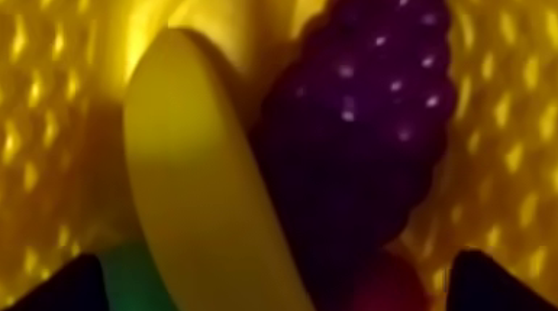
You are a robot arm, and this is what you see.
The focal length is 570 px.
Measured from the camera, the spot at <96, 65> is 175 millimeters away.
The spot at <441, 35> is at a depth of 178 millimeters.
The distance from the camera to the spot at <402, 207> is 182 millimeters.
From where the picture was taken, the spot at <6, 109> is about 129 millimeters away.
